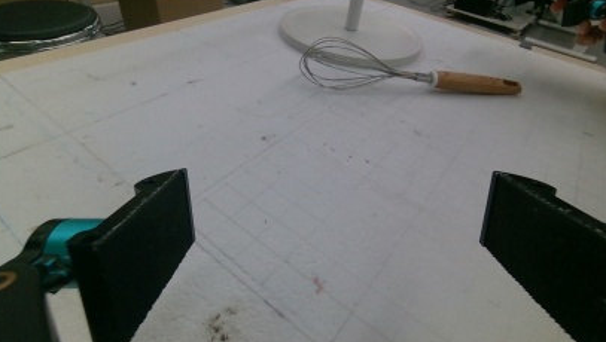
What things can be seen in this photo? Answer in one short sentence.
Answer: There is a whisk with a wooden handle, a round white base with a pole, a marked tabletop and two black gripper jaws.
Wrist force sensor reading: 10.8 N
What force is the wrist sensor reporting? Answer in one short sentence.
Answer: The wrist sensor is reporting a force of 10.8 N.
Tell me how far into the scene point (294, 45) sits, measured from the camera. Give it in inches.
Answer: 16.7 inches
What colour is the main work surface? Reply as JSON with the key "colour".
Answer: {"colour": "white"}
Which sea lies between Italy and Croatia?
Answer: The Adriatic Sea
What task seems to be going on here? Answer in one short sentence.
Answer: The open gripper may be about to pick up the whisk, though it is not holding anything yet.
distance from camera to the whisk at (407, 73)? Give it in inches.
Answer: 14.7 inches
